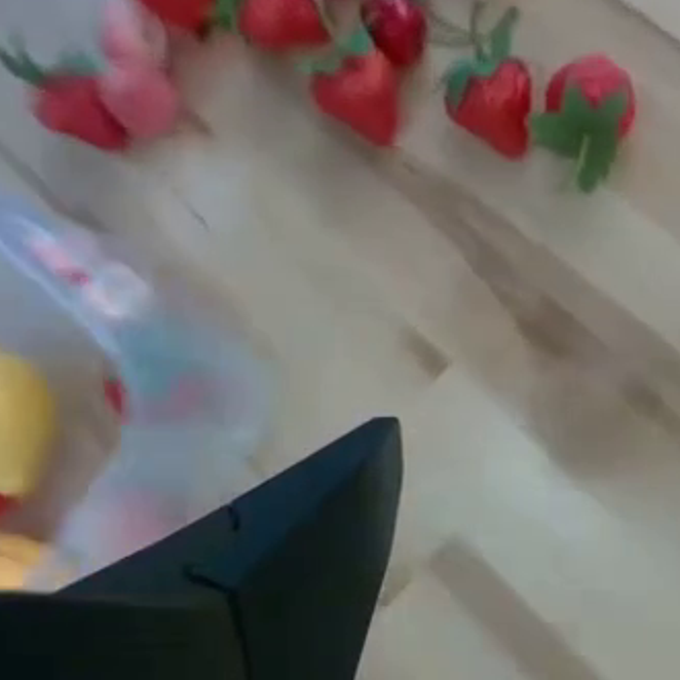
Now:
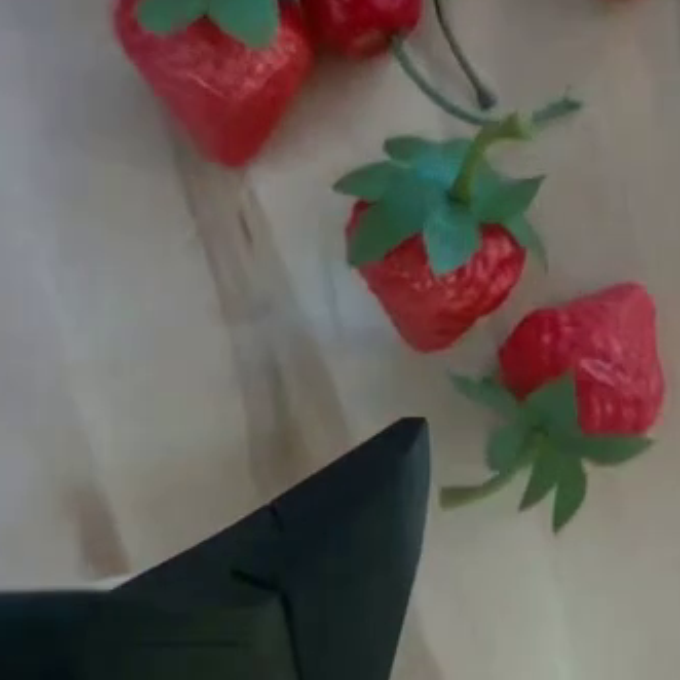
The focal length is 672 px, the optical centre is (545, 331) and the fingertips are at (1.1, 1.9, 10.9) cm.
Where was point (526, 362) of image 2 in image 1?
[553, 99]
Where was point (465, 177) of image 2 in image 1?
[478, 47]
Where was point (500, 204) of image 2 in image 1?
[498, 46]
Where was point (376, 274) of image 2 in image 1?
[464, 110]
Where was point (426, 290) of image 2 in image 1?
[489, 102]
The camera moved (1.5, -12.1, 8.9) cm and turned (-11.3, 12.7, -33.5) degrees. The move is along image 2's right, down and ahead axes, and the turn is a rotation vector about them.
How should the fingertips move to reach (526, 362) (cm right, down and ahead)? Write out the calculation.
Match in image 1: (553, 99)
Lens distortion: small
With the camera's turn undone = (553, 99) rotated by (11.3, -12.7, 33.5) degrees = (585, -50)
Shift in y = -50 − 362 = -412 px
Pixels from centre = -50 − 331 = -381 px
Depth = (focal length × move down − pixels from centre × move ahead) ÷ shift = (672 × (-12.1) − (-381) × 8.9) ÷ (-412) = (-8131.2 − (-3390.9)) ÷ (-412) = -4740.3 ÷ (-412) = 11.5 cm
Right of the camera = (x − centre x) × depth ÷ focal length = (526 − 545) × 11.5 ÷ 672 = -0.3 cm
Down from the camera = (y − centre y) × depth ÷ focal length = (362 − 331) × 11.5 ÷ 672 = 0.5 cm
From the fingertips = (right, down, depth) − fingertips = (-0.3, 0.5, 11.5) − (1.1, 1.9, 10.9) = (-1.4, -1.4, 0.6) cm
Between the fingers? maybe
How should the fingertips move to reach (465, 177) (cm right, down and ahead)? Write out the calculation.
Match in image 1: (478, 47)
Lens distortion: small
With the camera's turn undone = (478, 47) rotated by (11.3, -12.7, 33.5) degrees = (551, -160)
Shift in y = -160 − 177 = -337 px
Pixels from centre = -160 − 331 = -491 px
Depth = (focal length × move down − pixels from centre × move ahead) ÷ shift = (672 × (-12.1) − (-491) × 8.9) ÷ (-337) = (-8131.2 − (-4369.9)) ÷ (-337) = -3761.3 ÷ (-337) = 11.2 cm
Right of the camera = (x − centre x) × depth ÷ focal length = (465 − 545) × 11.2 ÷ 672 = -1.3 cm
Down from the camera = (y − centre y) × depth ÷ focal length = (177 − 331) × 11.2 ÷ 672 = -2.6 cm
From the fingertips = (right, down, depth) − fingertips = (-1.3, -2.6, 11.2) − (1.1, 1.9, 10.9) = (-2.4, -4.5, 0.3) cm
Between the fingers? no
